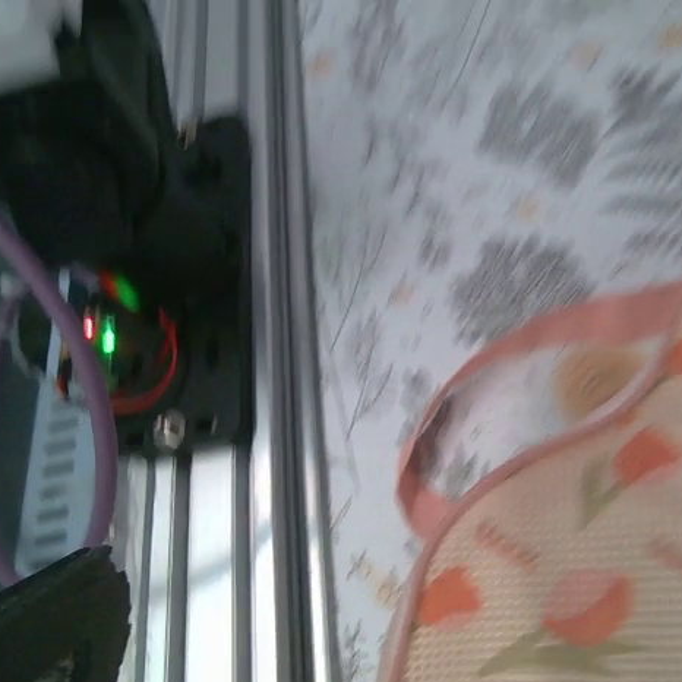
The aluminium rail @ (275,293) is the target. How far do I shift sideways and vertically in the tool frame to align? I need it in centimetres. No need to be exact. Left by 8 centimetres, then down by 3 centimetres.
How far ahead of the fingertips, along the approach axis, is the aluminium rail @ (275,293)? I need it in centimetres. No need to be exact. 22 centimetres.
